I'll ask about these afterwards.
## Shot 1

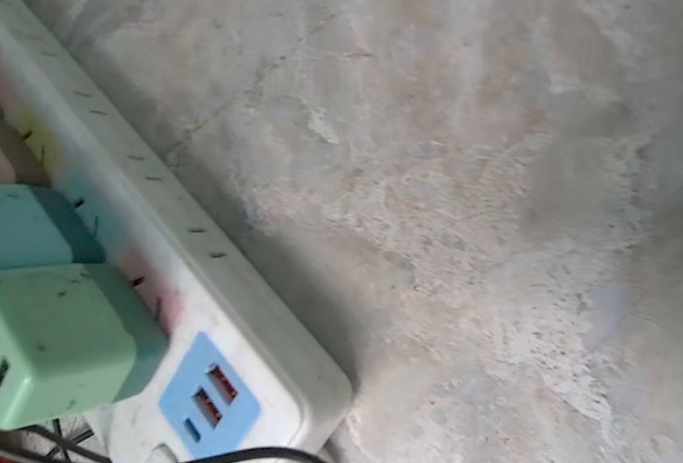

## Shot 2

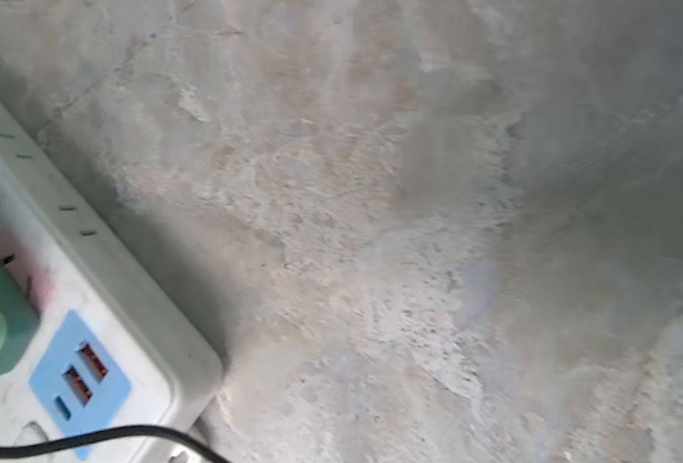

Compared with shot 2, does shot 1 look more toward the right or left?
left
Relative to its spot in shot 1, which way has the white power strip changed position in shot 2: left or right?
left
